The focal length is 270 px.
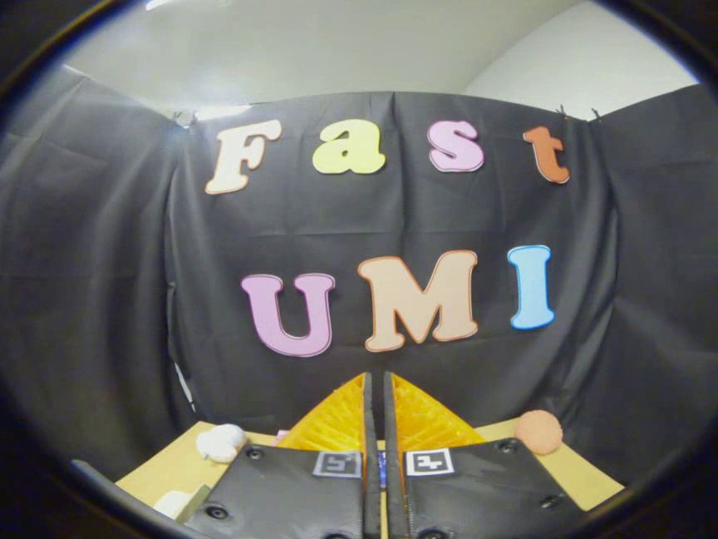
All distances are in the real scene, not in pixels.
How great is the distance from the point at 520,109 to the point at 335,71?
1.413 metres

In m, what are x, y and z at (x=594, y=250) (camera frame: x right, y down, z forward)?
(0.844, -0.082, 0.710)

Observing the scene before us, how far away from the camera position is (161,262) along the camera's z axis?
0.814 metres

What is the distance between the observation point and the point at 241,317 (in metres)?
0.820

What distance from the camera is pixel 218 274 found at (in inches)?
32.49

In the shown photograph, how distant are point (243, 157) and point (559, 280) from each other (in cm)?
121.7

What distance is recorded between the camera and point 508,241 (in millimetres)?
772

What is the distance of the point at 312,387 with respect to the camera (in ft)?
2.615

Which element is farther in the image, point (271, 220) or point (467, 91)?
point (467, 91)

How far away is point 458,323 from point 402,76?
209.7 cm

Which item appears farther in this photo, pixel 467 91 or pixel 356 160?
pixel 467 91

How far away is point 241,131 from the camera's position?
84.5 cm

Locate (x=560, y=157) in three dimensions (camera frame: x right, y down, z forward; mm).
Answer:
(790, -521, 777)

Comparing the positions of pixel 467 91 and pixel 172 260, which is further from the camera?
pixel 467 91

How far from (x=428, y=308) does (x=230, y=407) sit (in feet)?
2.699

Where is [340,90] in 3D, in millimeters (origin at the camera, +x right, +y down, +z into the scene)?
(-183, -1630, 1718)

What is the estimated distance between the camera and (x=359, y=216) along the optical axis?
804 mm

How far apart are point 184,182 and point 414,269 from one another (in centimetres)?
92.2

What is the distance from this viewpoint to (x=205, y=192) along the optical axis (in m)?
0.843

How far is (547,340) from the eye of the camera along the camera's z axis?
2.421 ft

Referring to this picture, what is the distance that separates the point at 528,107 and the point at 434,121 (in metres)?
0.482
